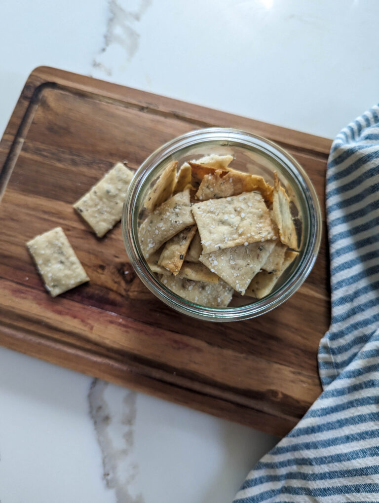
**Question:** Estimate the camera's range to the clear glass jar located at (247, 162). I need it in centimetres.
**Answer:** 36.7 centimetres

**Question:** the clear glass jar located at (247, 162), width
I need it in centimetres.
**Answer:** 11.3 centimetres

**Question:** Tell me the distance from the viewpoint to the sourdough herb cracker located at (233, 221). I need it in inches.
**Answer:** 12.9 inches

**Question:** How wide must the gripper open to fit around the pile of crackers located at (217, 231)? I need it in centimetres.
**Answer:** 8.9 centimetres

